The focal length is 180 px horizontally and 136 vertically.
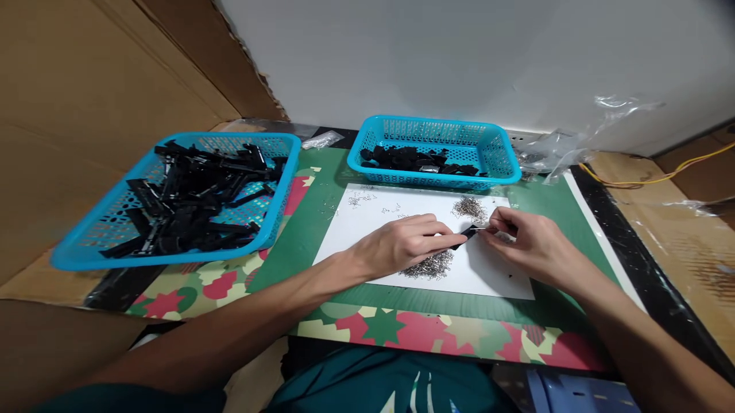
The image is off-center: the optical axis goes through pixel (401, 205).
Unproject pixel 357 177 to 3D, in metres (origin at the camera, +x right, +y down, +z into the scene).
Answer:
(-0.083, -0.070, 0.350)

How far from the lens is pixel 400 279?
9.61 inches

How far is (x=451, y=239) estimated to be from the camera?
0.708ft

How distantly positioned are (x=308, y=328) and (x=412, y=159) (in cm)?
32.1

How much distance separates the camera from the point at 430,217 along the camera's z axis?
23.4 cm

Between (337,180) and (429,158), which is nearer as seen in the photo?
(429,158)

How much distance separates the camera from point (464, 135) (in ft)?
1.31

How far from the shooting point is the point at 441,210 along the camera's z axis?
1.034ft

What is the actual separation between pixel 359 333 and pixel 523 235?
0.783ft

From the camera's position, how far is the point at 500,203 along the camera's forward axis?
333 millimetres

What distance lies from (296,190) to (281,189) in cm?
7.6

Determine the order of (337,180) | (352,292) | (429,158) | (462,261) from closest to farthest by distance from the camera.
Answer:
(352,292)
(462,261)
(429,158)
(337,180)

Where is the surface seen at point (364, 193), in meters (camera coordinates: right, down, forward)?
(-0.066, -0.027, 0.327)

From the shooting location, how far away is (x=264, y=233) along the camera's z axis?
21.3cm

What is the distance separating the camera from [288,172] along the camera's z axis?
27.2cm

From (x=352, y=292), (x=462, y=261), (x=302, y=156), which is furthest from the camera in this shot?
(x=302, y=156)

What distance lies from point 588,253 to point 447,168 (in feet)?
0.93

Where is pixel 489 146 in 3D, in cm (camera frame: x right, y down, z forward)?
(18.7, -16.7, 39.3)

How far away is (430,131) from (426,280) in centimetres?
37.7

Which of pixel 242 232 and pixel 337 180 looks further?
pixel 337 180

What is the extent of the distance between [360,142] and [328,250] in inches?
9.58

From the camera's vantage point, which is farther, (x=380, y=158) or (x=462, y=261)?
(x=380, y=158)

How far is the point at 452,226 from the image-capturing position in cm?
29.8
